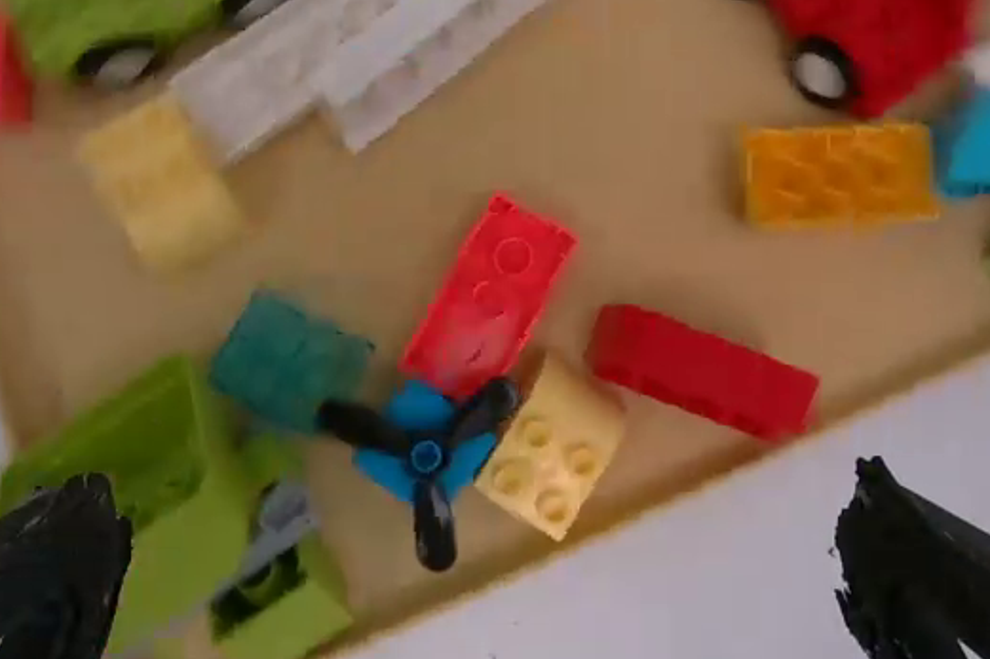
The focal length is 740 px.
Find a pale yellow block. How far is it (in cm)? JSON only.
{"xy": [540, 475], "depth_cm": 22.4}
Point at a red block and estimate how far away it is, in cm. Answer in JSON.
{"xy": [641, 348], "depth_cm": 22.4}
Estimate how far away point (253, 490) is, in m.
0.211
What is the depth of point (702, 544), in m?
0.254
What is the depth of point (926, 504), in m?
0.082
